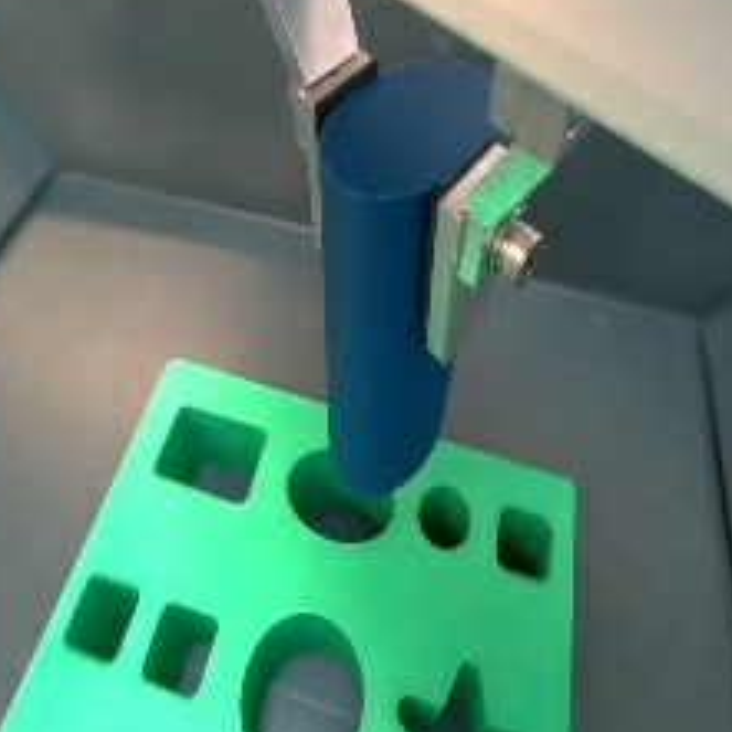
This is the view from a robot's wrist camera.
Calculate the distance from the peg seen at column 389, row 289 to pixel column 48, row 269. Around 36.8 centimeters
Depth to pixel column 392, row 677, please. Around 22.1 centimeters
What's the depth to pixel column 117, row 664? Around 22.1 centimeters
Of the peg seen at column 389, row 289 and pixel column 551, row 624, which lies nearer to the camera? The peg seen at column 389, row 289
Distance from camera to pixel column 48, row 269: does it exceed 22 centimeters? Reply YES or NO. YES
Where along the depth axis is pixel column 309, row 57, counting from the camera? Around 13.1 centimeters
